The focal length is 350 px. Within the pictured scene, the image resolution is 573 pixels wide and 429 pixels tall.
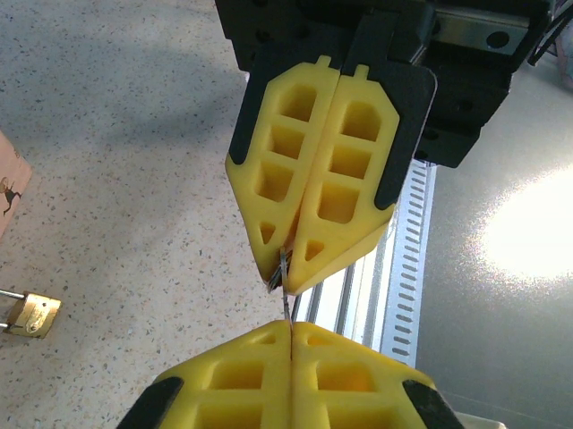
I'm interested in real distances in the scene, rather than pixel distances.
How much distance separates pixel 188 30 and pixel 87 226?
25.4 centimetres

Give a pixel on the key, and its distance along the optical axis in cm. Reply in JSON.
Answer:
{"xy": [285, 288], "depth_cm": 9.8}

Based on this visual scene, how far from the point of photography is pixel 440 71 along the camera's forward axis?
118 millimetres

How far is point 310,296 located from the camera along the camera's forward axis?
33.3 centimetres

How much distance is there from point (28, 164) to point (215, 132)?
0.169 meters

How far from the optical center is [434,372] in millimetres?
341

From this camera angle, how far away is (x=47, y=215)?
29.4 centimetres

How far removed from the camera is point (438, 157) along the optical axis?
145mm

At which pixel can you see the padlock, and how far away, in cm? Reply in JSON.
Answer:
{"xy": [32, 313], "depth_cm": 25.0}

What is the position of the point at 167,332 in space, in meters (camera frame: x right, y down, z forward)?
(-0.099, 0.099, 0.289)

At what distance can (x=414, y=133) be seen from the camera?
9.4cm

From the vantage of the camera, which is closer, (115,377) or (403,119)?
(403,119)

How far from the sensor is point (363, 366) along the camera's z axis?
0.068m

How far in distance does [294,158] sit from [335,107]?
19 mm

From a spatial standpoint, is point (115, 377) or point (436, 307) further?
point (436, 307)

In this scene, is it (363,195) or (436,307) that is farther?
(436,307)

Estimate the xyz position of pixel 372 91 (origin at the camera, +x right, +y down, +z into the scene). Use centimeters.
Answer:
(2.4, -3.4, 9.7)

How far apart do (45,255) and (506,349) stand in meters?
0.458

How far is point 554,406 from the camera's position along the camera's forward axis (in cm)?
36.5
